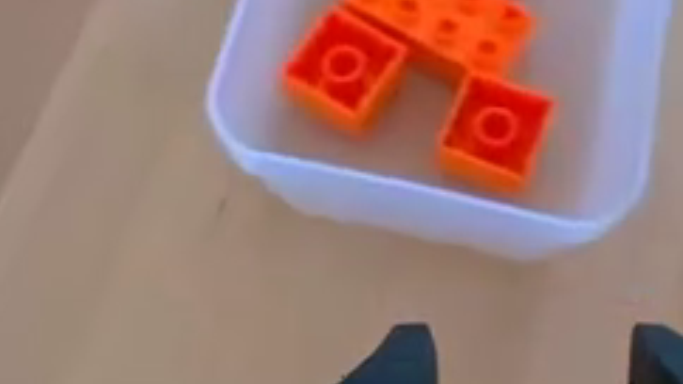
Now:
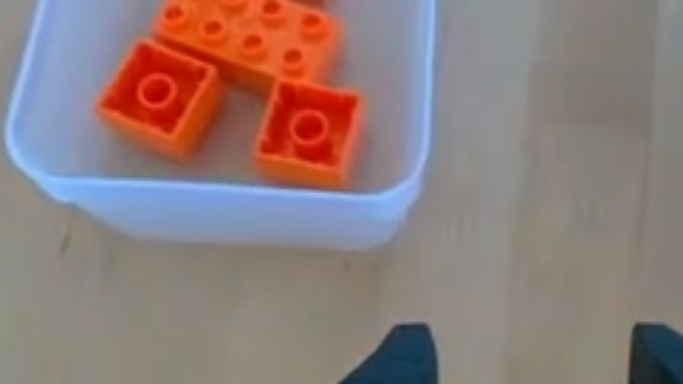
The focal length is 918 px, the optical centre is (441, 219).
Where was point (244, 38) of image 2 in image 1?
[437, 20]
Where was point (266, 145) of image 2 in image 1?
[450, 138]
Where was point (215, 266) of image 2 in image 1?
[377, 255]
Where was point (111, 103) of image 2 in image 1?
[296, 70]
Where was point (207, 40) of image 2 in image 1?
[399, 18]
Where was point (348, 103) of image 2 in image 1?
[540, 106]
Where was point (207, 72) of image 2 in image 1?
[397, 51]
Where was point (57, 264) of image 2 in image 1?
[217, 227]
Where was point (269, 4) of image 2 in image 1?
out of view
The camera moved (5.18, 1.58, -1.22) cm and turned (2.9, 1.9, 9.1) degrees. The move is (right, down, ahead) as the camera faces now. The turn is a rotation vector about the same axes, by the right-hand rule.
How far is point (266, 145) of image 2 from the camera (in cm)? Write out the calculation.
Match in image 1: (450, 138)
Lens distortion: small
Corrected for the turn = (450, 138) rotated by (-2.9, -1.9, -9.1) degrees = (410, 186)
Shift in x = 410 - 266 = 144 px
Pixels from centre = 410 - 441 = -31 px
Depth = (focal length × move right - pixels from centre × move ahead) / shift = (918 × 5.18 - (-31) × (-1.22)) / 144 = (4755.24 - 37.82) / 144 = 4717.42 / 144 = 32.8 cm
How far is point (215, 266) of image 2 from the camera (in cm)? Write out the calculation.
Match in image 1: (377, 255)
Lens distortion: small
Corrected for the turn = (377, 255) rotated by (-2.9, -1.9, -9.1) degrees = (356, 314)
Shift in x = 356 - 215 = 141 px
Pixels from centre = 356 - 441 = -85 px
Depth = (focal length × move right - pixels from centre × move ahead) / shift = (918 × 5.18 - (-85) × (-1.22)) / 141 = (4755.24 - 103.7) / 141 = 4651.54 / 141 = 33.0 cm
